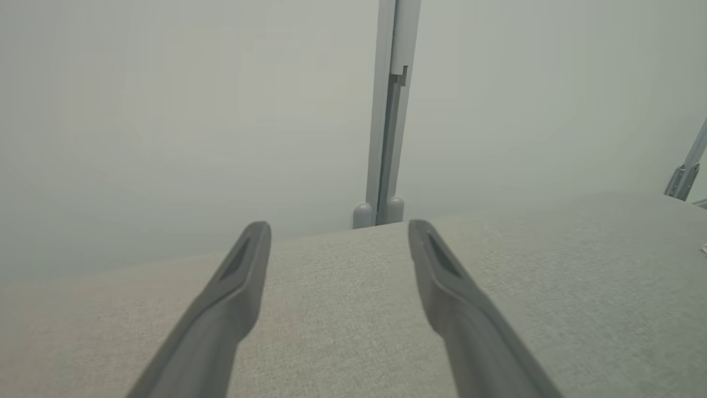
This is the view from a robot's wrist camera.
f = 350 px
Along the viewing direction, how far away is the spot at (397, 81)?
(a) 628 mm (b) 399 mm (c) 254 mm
a
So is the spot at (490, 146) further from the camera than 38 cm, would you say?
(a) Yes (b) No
a
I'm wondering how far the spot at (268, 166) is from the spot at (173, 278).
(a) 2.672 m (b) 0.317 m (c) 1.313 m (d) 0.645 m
b
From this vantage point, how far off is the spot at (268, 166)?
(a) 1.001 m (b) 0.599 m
b
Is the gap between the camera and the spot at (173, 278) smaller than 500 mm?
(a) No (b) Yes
b
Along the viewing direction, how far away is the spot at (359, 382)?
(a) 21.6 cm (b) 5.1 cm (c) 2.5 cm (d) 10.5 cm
a
